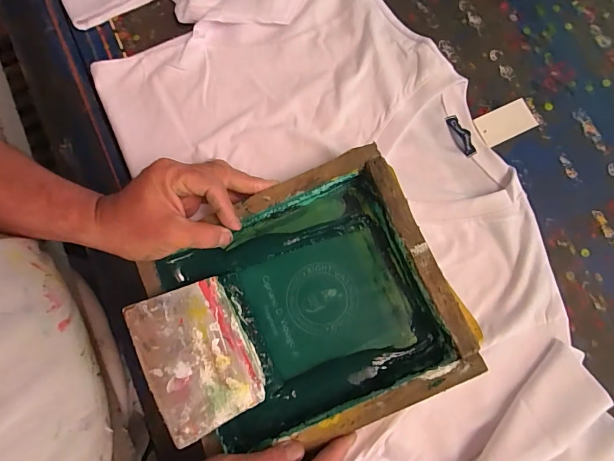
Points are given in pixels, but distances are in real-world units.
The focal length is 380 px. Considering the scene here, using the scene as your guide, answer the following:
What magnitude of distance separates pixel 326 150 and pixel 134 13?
0.295 meters

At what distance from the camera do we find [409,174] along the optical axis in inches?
17.03

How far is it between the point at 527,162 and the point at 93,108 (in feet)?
1.686

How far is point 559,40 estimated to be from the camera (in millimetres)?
468

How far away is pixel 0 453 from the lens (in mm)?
232

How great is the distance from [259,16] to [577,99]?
0.391 meters

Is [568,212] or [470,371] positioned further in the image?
[568,212]

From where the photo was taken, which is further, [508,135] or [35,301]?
[508,135]

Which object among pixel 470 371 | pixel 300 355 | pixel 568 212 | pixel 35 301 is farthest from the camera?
pixel 568 212

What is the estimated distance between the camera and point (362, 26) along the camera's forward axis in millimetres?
451

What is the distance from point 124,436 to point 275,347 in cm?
17.8

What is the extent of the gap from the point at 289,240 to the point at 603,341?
1.144 feet

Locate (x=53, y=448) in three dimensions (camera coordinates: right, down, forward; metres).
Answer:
(-0.178, 0.153, 0.267)

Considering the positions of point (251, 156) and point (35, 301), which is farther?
point (251, 156)

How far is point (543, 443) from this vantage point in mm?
355

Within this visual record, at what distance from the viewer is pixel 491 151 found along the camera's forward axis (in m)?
0.437

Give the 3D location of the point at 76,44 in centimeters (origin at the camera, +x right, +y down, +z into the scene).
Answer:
(-28.3, -22.7, 46.8)

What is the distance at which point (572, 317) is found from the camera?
40.5cm

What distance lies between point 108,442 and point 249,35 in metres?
0.451

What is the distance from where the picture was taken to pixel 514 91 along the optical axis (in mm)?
458

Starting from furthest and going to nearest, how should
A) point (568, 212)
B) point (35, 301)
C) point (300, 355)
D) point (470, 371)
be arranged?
point (568, 212)
point (300, 355)
point (470, 371)
point (35, 301)

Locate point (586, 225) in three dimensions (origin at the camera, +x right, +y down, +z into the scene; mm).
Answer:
(313, -6, 427)

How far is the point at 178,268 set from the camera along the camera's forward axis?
1.307 feet
